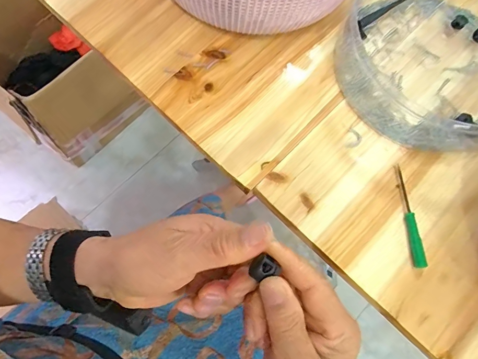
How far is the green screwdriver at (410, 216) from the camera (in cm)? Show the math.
Opposite edges: (395, 165), (421, 268)
Physical span parallel to the image plane: about 9.7 cm
Span in the image = sqrt((421 - 395)^2 + (268 - 165)^2) = 106 px
Focal length: about 350 px
Distance = focal length * physical span / span in the image = 350 * 9.7 / 106 = 32.0 cm
